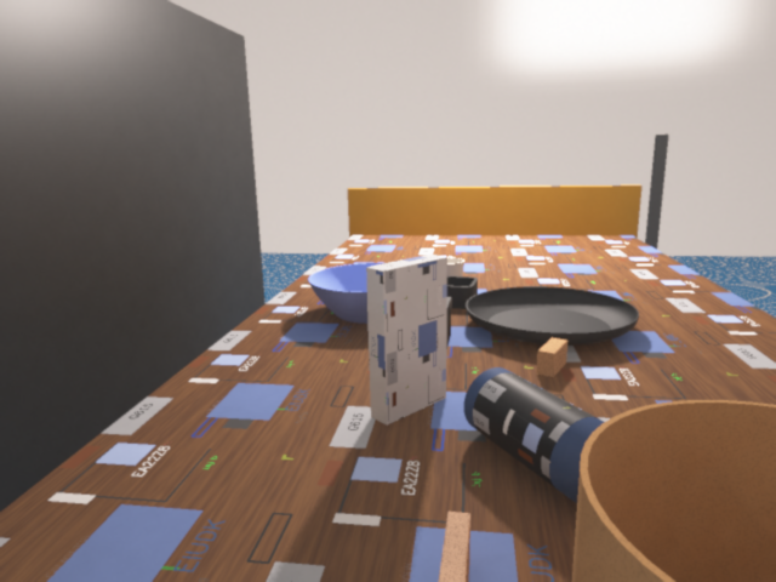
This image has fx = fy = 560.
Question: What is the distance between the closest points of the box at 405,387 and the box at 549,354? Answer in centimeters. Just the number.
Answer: 13

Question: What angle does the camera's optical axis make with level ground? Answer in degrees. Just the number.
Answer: 15

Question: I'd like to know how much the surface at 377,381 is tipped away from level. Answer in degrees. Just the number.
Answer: 90

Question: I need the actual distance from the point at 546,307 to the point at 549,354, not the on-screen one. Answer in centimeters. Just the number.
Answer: 29

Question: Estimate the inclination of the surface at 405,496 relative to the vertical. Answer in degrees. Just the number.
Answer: 90

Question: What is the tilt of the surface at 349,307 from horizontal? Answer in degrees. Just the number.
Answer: 55

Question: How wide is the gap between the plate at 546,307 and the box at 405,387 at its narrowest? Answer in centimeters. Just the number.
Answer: 17

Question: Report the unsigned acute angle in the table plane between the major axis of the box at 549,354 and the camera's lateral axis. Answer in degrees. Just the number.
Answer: 57

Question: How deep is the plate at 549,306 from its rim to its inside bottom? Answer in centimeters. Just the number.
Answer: 3

